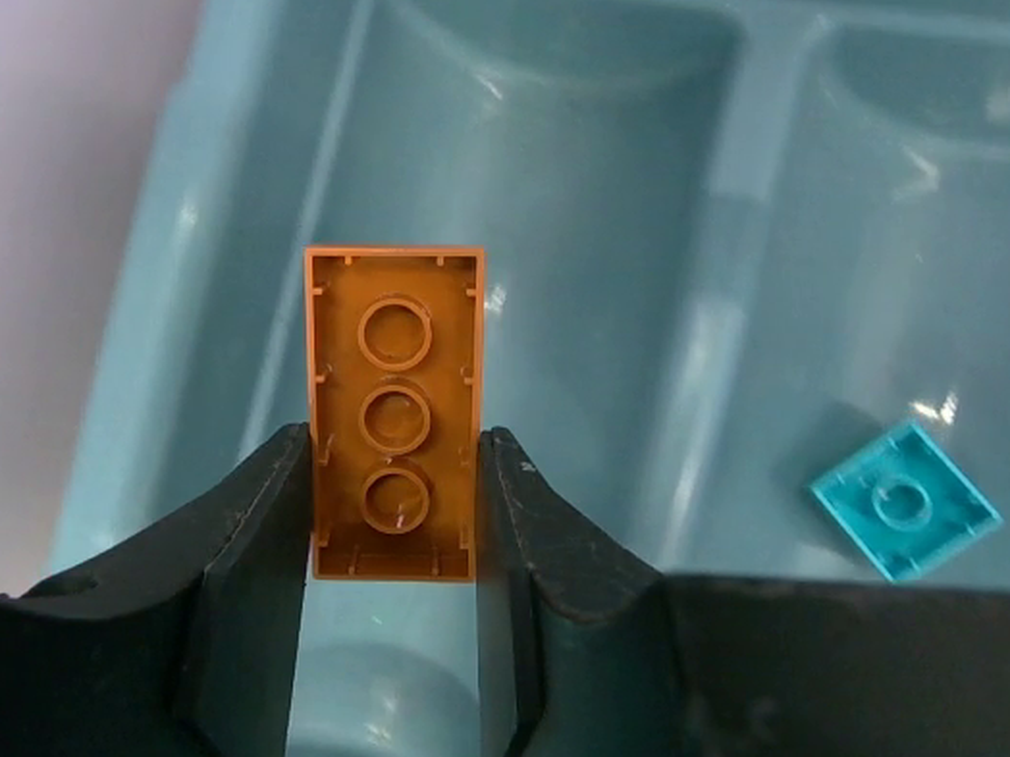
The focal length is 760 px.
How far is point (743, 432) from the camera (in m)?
0.212
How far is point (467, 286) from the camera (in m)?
0.140
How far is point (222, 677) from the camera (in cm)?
8.2
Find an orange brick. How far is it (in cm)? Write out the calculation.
Position in the image: (394, 314)
Edges: (388, 579), (395, 250)
Size in the image = √((395 - 388)² + (579 - 250)²) = 329 px
Physical size ≈ 6.2 cm
Depth = focal length · physical size / size in the image = 760 · 6.2 / 329 = 14.3 cm
